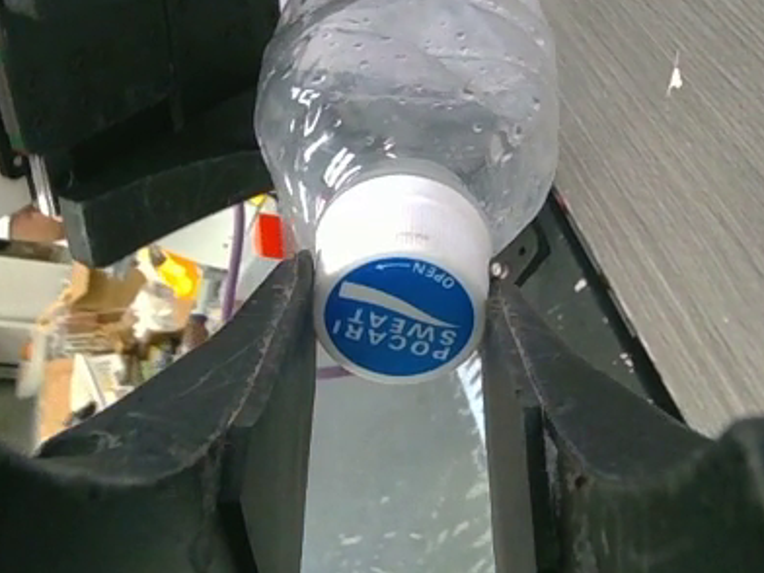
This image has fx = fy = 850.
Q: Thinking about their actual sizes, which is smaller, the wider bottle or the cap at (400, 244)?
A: the cap
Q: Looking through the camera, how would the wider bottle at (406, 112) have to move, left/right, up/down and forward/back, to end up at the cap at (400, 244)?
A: left 0.0 centimetres, down 2.5 centimetres, back 4.1 centimetres
